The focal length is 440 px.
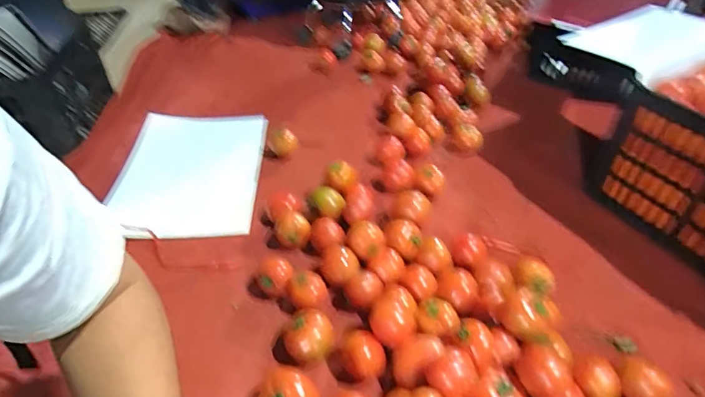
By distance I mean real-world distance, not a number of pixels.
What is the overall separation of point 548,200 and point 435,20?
0.877m

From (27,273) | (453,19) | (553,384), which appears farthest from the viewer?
(453,19)

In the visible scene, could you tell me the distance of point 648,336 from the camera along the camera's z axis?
2.240 feet

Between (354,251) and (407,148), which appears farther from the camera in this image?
(407,148)

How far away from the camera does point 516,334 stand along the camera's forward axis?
0.613 metres

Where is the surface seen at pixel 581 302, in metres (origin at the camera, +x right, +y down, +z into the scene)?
(0.400, 0.182, 0.760)

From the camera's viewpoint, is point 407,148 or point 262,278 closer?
point 262,278

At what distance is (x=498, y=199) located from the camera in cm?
92.7

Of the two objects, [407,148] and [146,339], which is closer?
[146,339]

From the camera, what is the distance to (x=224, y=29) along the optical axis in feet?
4.968

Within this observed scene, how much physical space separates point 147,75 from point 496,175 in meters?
1.294

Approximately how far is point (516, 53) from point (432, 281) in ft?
3.197

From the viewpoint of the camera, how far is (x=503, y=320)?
2.056ft

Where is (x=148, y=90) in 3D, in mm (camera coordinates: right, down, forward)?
(-742, -394, 1585)

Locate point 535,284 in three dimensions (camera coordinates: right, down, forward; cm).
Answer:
(29.3, 13.7, 69.6)

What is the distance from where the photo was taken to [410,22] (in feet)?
4.816

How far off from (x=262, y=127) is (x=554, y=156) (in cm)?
71.9

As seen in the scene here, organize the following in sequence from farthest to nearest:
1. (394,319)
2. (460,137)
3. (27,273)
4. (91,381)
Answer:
(460,137), (394,319), (91,381), (27,273)

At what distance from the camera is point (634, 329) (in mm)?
698

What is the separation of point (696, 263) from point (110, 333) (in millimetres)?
905

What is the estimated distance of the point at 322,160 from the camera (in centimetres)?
103.1

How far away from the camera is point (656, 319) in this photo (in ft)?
2.268

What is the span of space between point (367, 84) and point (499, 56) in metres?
0.471
